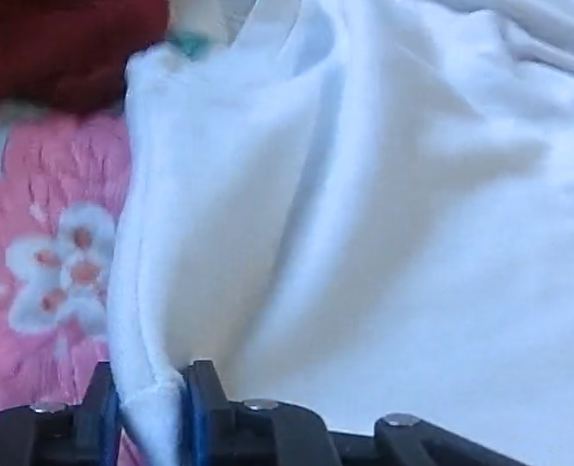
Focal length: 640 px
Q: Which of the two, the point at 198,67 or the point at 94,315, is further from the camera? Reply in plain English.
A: The point at 198,67 is the farther one.
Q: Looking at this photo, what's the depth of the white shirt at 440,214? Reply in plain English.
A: It's about 24.0 cm away.
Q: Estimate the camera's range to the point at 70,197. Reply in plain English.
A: 21.9 cm.
